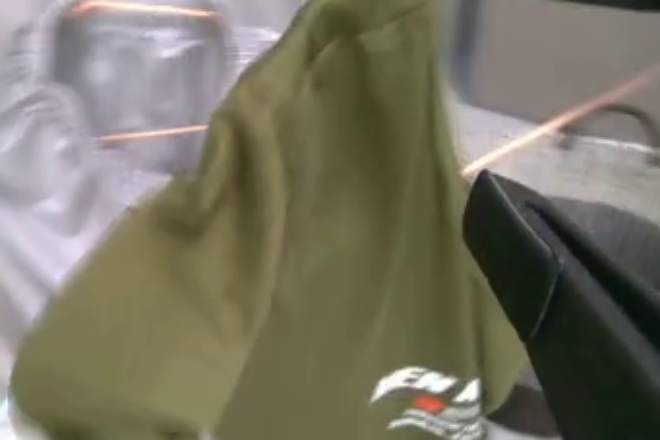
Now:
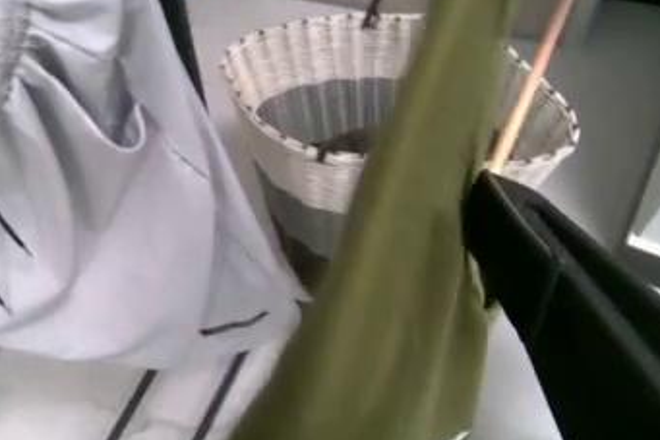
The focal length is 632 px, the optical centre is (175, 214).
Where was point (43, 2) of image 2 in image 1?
hidden
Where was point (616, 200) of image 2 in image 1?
out of view
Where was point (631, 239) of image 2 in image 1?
out of view
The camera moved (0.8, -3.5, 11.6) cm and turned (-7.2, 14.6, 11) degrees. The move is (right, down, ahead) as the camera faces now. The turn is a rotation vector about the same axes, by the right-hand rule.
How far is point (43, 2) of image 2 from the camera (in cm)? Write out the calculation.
In image 1: hidden, so can't triangulate
Estimated depth ~ 37.8 cm
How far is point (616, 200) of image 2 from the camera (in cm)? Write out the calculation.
In image 1: out of view, so can't triangulate
Estimated depth ~ 127.5 cm
